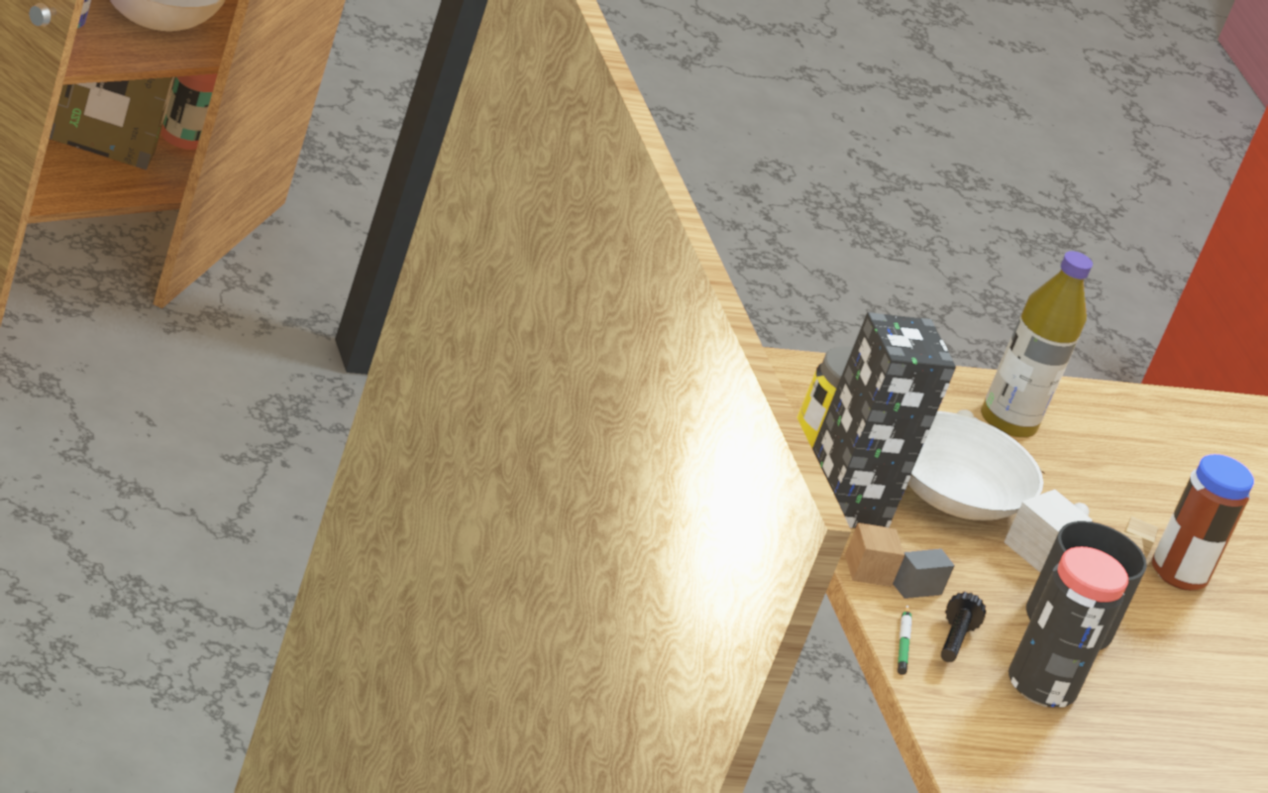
- I'd like to know the distance between the pen seen at (904, 641) and the jar seen at (1203, 522). Answer in m. No need to be exact.
- Around 0.4 m
- Measure the spot at pixel (1234, 501) to the cube seen at (874, 554), straight line. Answer in m. No need to be exact.
- Around 0.4 m
- How far apart, point to point, are the box seen at (882, 414) and the spot at pixel (906, 617)? Answer in m. No need to be exact.
- Around 0.2 m
- i need the depth for the pen seen at (904, 641)
Answer in m. No need to be exact.
- Around 3.6 m
- From the camera, how far is the cube seen at (874, 554)? Answer in m. No need to be exact.
- Around 3.7 m
- How far from the camera would you say the spot at pixel (1067, 639) is? Answer in m. No need to be exact.
- Around 3.6 m
- At what distance from the camera does the jar seen at (1203, 522) appear? Answer in m. No need to be exact.
- Around 3.8 m
